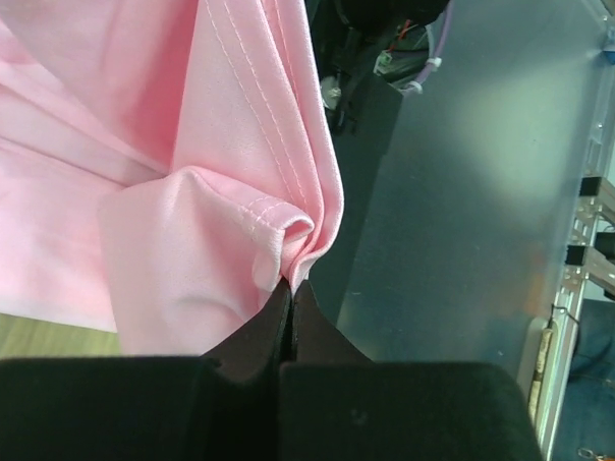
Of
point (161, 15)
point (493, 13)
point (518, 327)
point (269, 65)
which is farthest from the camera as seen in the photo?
point (518, 327)

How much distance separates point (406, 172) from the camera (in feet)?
1.333

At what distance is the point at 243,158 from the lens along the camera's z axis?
0.133 metres

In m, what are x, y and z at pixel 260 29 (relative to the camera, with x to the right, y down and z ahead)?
(-0.013, -0.056, 0.110)

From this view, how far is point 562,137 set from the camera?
576 mm

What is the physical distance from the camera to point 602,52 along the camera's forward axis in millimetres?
633

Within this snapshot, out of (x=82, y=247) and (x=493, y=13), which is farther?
(x=493, y=13)

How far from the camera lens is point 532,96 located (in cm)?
52.9

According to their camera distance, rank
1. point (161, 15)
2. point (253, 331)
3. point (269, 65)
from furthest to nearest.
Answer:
1. point (161, 15)
2. point (269, 65)
3. point (253, 331)

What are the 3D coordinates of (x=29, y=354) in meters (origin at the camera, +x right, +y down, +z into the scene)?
(-0.170, 0.076, 0.242)

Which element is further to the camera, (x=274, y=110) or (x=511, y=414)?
(x=274, y=110)

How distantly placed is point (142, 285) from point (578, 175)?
66.8cm

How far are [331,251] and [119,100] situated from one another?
0.756ft

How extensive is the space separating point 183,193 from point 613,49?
78.3cm

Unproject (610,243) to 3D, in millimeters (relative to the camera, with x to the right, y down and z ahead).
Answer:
(482, 21, 623)

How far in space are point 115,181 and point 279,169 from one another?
167 millimetres

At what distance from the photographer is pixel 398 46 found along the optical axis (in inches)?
15.81

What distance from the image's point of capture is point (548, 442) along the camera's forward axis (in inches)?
22.26

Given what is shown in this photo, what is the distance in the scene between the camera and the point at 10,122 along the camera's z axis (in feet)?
0.723

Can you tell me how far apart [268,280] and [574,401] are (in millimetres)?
993

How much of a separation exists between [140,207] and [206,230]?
0.106ft

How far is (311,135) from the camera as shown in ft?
0.395

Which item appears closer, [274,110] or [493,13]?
[274,110]
